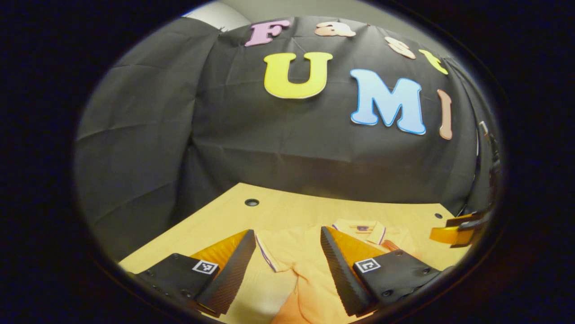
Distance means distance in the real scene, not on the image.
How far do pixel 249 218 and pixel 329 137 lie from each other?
46.1 centimetres

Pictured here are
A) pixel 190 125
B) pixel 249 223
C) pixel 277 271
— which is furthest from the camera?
pixel 190 125

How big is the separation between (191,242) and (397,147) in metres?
0.816

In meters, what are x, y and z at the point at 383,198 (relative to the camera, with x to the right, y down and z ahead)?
(0.450, 0.171, 0.547)

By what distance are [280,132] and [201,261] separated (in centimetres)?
60.7

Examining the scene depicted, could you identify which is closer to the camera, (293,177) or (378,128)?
(378,128)

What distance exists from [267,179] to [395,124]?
0.655 metres

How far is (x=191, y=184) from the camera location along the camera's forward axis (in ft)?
2.566

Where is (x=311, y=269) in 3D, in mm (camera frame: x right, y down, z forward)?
(52, 255, 233)

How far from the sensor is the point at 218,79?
2.064ft

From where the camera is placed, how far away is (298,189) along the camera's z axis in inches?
25.61

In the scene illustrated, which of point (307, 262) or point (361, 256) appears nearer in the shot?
point (361, 256)

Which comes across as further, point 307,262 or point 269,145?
point 269,145

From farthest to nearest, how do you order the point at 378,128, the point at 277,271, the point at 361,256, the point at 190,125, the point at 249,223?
the point at 190,125 > the point at 378,128 > the point at 249,223 > the point at 277,271 > the point at 361,256

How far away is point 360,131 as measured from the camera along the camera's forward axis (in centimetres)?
51.7

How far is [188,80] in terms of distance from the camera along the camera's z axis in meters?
0.578

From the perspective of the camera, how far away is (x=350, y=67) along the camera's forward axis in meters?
0.458

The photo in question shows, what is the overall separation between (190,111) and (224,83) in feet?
0.953

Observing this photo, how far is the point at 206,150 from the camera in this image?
0.743 metres

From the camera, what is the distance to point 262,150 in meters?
0.659

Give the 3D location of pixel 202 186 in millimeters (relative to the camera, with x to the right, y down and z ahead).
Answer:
(-553, 155, 808)

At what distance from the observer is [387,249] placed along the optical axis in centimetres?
25.2

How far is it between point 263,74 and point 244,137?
37.7cm
